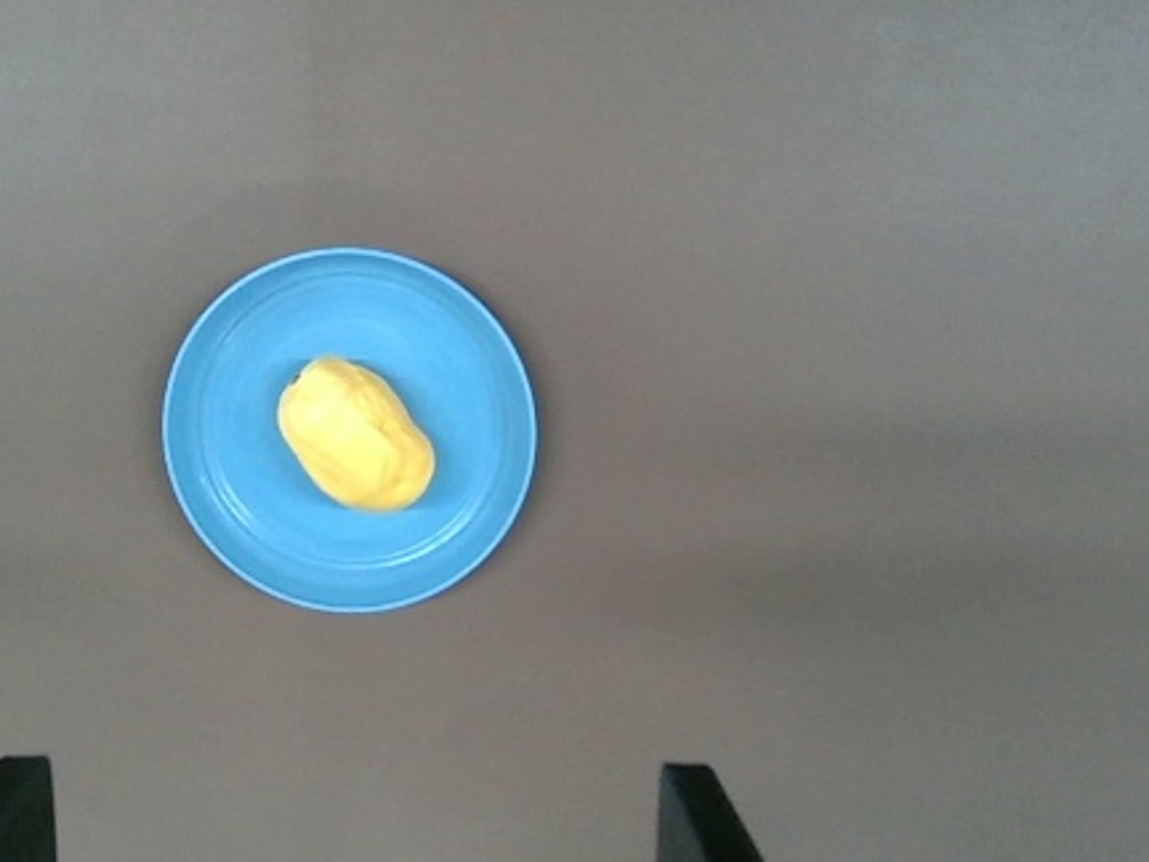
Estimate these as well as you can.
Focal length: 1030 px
If an opening were sized for the plate @ (384, 312) but the yellow potato needed to pass through, would it be too wide or too narrow?
Too wide.
Along a one-metre shelf, which could you line up fewer of, end to end: the plate @ (384, 312) or the yellow potato?
The plate.
If this photo were mirrored left to right, would the yellow potato end up on the right half?
Yes.
